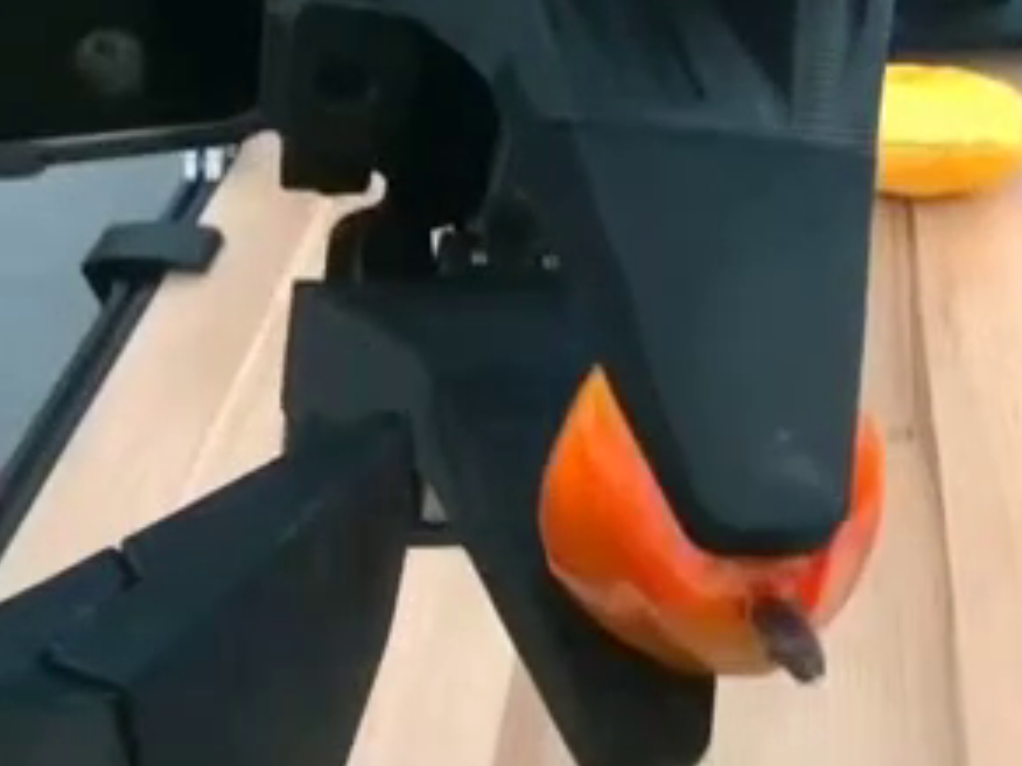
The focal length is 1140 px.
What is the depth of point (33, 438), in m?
0.444
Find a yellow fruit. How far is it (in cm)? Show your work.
Position in the image: (953, 113)
Opposite edges: (957, 68), (957, 194)
Size in the image = 194 - 68 = 126 px
Real size ≈ 5.6 cm
Distance = focal length × real size / size in the image = 1140 × 5.6 / 126 = 50.7 cm
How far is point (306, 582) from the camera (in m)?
0.081
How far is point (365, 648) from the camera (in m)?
0.093
